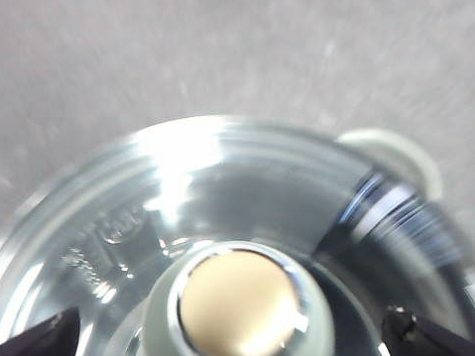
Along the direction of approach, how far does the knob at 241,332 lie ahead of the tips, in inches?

0.4 in from the fingertips.

